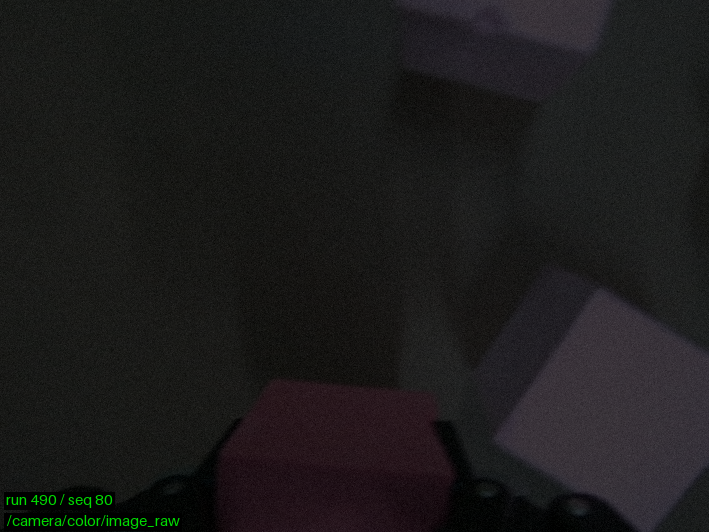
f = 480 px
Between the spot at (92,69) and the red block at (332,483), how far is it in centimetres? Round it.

21 cm

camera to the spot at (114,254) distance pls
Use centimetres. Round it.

23 cm

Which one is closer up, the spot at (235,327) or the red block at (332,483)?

the red block at (332,483)

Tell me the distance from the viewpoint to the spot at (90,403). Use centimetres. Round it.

24 cm

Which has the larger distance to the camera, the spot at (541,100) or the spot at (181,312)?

the spot at (181,312)

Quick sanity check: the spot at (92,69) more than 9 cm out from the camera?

yes

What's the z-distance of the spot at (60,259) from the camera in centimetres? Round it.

24 cm

